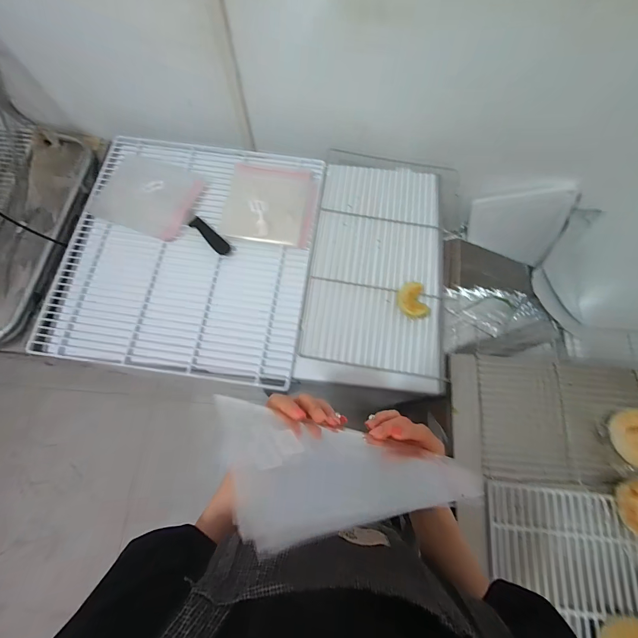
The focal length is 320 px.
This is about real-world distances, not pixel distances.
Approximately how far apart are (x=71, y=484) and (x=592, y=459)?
5.489ft

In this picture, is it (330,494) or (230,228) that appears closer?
(330,494)

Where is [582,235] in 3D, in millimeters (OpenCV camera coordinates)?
(822, -262, 1012)

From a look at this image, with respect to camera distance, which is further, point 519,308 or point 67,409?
point 67,409

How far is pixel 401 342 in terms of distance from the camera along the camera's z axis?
2.164 ft

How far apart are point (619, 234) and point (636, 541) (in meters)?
0.78

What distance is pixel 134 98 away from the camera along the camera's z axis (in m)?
0.76

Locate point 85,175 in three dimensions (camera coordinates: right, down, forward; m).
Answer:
(-0.570, -0.351, 0.792)

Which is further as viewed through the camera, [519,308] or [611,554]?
[519,308]

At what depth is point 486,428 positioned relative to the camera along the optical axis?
2.125 feet

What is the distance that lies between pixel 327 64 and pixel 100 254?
1.984 feet

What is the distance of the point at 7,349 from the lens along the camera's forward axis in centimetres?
68.2

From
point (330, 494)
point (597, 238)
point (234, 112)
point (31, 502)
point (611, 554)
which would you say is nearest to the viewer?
point (330, 494)

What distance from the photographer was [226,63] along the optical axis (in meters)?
0.65

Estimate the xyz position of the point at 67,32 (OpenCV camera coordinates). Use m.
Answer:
(-0.498, -0.568, 0.643)

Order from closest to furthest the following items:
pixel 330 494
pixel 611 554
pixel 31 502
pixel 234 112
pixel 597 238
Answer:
pixel 330 494 < pixel 611 554 < pixel 234 112 < pixel 597 238 < pixel 31 502

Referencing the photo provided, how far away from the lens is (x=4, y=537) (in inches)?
44.80

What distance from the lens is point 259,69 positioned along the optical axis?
0.64m

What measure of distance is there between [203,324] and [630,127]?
3.561 ft

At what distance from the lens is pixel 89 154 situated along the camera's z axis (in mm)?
800

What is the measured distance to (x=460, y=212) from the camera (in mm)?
969

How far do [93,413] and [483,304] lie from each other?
1592 millimetres

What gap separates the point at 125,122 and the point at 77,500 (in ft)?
4.41
